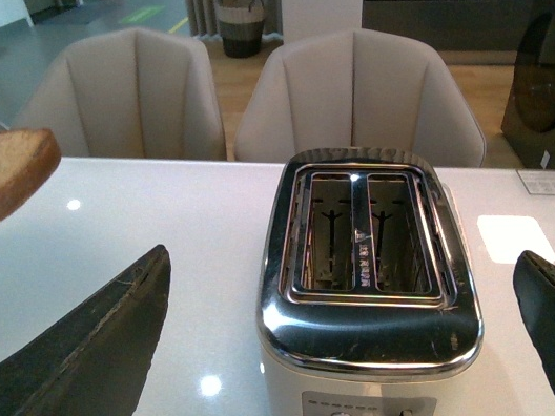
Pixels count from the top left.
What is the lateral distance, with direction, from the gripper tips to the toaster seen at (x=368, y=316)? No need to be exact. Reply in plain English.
Maybe 31 mm to the right.

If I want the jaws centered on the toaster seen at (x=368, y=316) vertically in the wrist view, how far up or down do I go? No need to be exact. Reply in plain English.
You need 148 mm down.

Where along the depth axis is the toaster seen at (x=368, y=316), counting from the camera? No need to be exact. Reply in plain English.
Its depth is about 269 mm.

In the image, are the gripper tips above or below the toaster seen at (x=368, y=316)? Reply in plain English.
In the image, the gripper tips are above the toaster seen at (x=368, y=316).

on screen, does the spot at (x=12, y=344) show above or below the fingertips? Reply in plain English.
The spot at (x=12, y=344) appears below the fingertips in the photo.

